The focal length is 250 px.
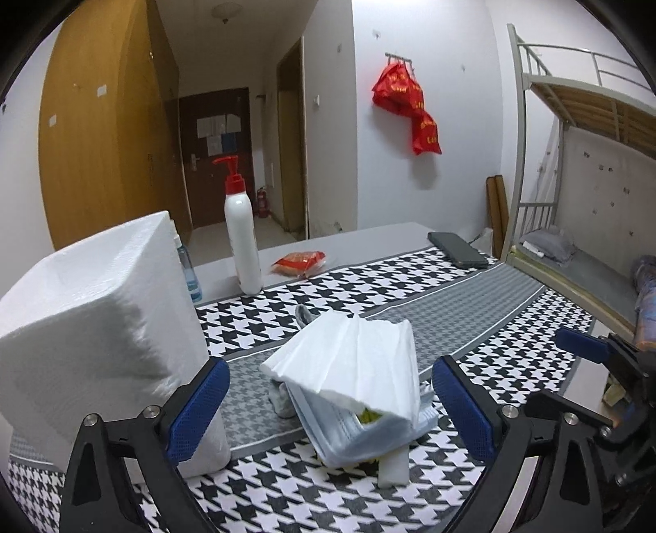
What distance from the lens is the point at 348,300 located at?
34.6 centimetres

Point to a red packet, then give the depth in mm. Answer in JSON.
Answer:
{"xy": [299, 263], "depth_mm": 403}

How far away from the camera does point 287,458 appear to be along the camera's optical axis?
16.0 cm

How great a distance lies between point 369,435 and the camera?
0.122 m

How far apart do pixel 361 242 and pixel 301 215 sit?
2492mm

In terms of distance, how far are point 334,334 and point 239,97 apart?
13.039ft

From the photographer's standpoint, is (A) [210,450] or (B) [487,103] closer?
(A) [210,450]

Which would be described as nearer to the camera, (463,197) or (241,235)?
(241,235)

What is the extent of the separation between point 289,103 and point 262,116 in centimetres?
100.0

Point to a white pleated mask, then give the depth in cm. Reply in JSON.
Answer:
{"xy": [353, 365], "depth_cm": 15.1}

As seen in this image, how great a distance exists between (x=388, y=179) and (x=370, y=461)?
1497 mm

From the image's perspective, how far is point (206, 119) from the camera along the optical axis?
270.4 cm

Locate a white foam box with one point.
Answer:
[94,328]

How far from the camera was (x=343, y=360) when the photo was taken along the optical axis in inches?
6.13

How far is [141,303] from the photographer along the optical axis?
86 millimetres

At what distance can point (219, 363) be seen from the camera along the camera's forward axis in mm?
100

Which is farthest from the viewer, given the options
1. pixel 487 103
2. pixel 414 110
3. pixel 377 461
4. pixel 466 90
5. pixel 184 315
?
pixel 487 103

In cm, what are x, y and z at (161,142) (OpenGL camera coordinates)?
(-157.6, 134.0, -168.1)

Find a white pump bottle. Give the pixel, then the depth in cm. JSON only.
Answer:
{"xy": [242, 242], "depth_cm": 32.2}

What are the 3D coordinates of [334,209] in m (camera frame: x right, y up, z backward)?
(0.033, 0.522, -1.692)

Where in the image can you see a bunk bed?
[592, 103]

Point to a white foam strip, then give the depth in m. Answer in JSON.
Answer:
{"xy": [392, 468], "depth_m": 0.142}

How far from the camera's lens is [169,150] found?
2064 millimetres
